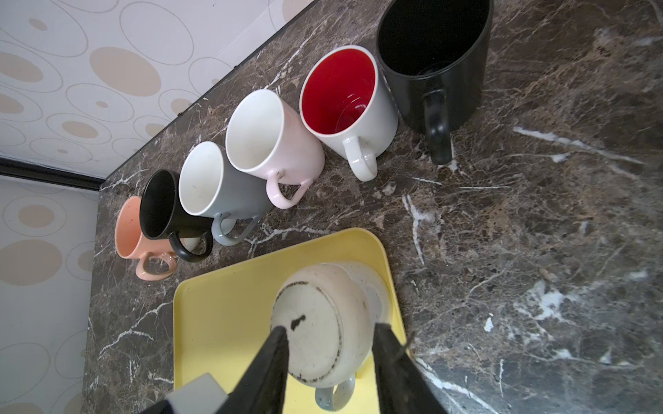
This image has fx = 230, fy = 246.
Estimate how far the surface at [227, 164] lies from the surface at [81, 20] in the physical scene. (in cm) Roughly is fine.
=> 38 cm.
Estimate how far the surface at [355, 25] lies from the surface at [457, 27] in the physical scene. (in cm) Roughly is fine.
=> 17 cm.
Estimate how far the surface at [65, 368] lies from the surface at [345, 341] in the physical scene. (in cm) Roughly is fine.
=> 83 cm.
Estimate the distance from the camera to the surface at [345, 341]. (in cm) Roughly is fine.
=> 16 cm.
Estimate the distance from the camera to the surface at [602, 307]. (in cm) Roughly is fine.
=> 17 cm.
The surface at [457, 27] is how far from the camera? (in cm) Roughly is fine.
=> 20 cm.
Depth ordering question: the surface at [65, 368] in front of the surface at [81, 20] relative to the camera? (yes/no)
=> No.
